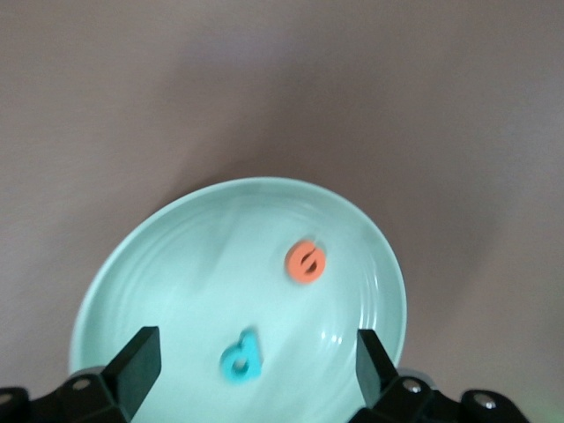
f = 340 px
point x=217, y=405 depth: 22.1 cm
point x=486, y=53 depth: 24.0 cm
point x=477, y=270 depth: 27.4 cm
